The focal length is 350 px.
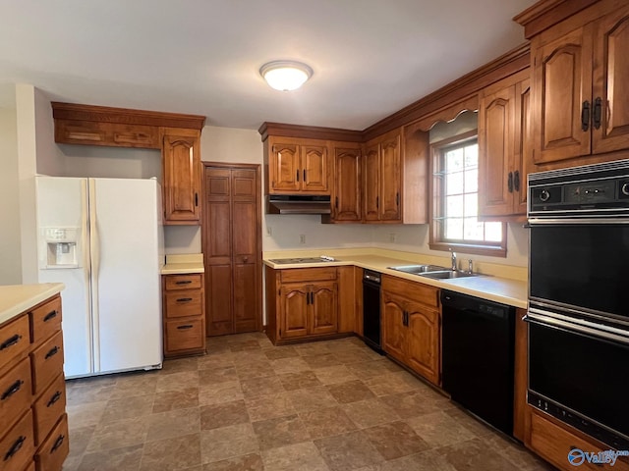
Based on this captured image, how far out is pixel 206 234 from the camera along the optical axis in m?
4.02

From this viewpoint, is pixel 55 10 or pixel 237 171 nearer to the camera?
pixel 55 10

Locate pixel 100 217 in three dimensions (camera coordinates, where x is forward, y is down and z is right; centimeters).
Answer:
(291, -15, -179)

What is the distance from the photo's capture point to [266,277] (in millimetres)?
4137

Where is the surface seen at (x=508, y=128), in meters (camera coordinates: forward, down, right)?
(2.31, -0.71, 1.29)

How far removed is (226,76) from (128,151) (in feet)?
5.61

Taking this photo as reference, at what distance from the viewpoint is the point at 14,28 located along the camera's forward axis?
195cm

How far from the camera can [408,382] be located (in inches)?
113

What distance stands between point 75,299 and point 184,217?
3.96 ft

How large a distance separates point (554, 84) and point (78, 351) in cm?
381

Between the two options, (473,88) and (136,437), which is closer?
(136,437)

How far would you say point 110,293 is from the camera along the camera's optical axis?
9.73ft

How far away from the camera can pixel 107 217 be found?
2.93 m

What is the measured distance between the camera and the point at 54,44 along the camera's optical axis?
213 centimetres

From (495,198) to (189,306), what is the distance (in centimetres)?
284

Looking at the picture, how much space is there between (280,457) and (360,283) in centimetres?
213

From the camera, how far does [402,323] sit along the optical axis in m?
3.06

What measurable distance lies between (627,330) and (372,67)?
2089 millimetres

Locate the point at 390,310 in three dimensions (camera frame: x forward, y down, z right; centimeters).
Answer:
(324, 70, 71)

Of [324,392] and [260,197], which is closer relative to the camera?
[324,392]

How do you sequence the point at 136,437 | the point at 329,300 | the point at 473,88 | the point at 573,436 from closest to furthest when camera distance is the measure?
the point at 573,436, the point at 136,437, the point at 473,88, the point at 329,300

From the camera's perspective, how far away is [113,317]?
2982 millimetres

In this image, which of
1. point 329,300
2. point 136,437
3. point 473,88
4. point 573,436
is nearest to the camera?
point 573,436
